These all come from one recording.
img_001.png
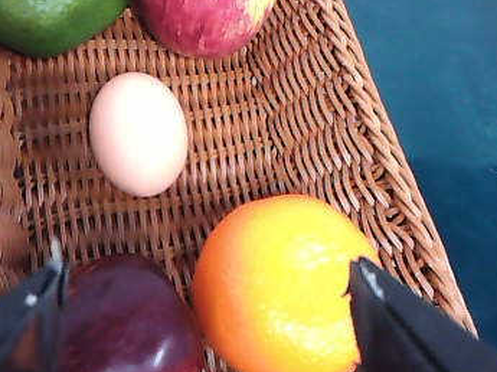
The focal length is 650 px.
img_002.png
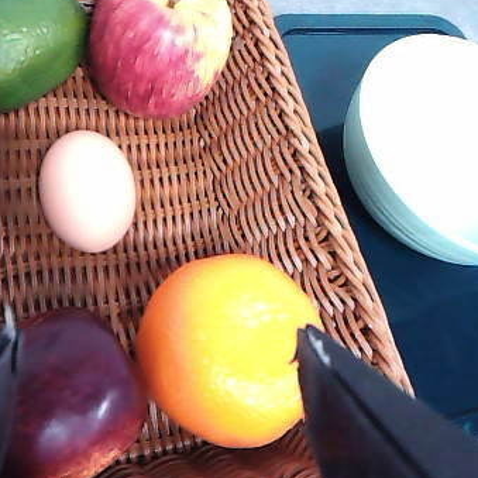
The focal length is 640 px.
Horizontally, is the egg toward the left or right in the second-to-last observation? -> Left
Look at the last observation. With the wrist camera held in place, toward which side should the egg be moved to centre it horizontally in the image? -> Right
